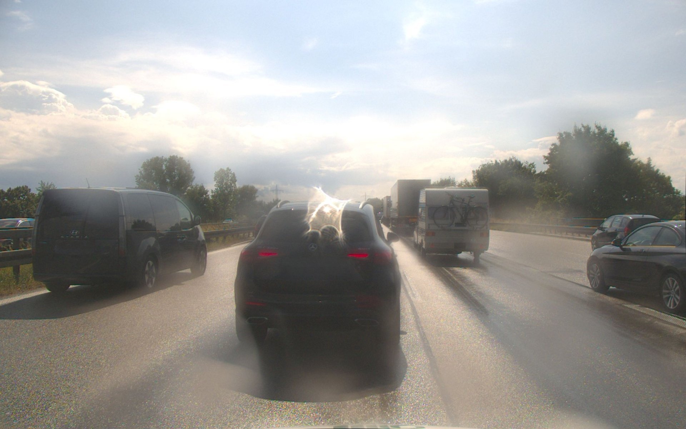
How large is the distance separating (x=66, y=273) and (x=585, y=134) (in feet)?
163

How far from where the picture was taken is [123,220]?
1018cm

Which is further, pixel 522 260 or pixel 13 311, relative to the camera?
pixel 522 260

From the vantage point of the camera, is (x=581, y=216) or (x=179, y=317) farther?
(x=581, y=216)

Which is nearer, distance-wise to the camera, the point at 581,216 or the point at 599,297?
the point at 599,297

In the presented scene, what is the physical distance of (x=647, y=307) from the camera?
9.61 metres

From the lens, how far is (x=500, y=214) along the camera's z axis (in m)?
75.9

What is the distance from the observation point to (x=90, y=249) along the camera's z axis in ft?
32.5

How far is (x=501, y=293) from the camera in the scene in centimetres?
1136

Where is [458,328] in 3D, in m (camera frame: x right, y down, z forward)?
(1.49, 1.52, 7.83)

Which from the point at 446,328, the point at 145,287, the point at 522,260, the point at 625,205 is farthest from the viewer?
the point at 625,205

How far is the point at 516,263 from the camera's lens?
60.5ft

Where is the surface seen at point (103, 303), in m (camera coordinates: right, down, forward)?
(-4.21, 1.52, 9.93)

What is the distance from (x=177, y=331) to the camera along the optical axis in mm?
7561

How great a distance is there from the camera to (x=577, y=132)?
5092 cm

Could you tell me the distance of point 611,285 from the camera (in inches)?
448

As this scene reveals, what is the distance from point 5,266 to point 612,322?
1110 centimetres

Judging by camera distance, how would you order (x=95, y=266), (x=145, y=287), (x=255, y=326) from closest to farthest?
(x=255, y=326) < (x=95, y=266) < (x=145, y=287)

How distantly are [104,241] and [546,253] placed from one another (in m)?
18.2

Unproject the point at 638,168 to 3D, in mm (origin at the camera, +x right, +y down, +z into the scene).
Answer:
(24095, -3402, 47967)

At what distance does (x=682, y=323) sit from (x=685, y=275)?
3.53 ft

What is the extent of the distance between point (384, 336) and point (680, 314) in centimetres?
584

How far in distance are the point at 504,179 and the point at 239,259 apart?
74410 mm
